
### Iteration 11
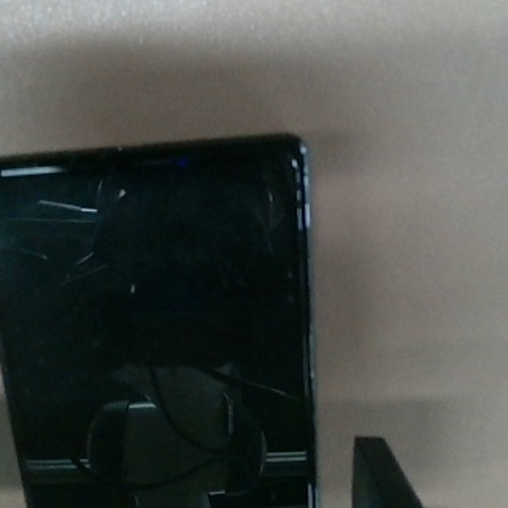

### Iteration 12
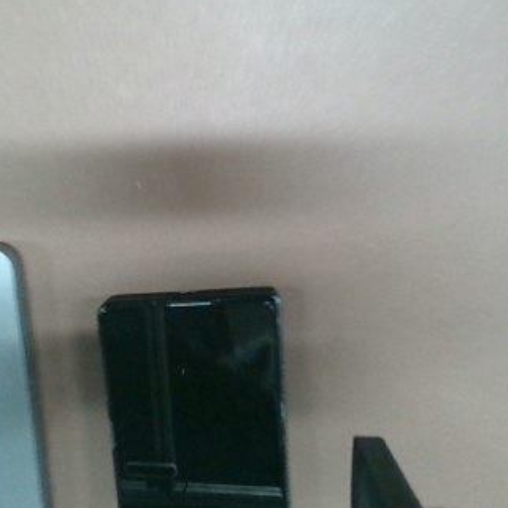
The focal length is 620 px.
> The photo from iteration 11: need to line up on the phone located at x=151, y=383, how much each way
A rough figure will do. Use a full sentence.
The end effector points straight at the phone located at x=151, y=383 after shifting 0.00 meters left and 0.03 meters up.
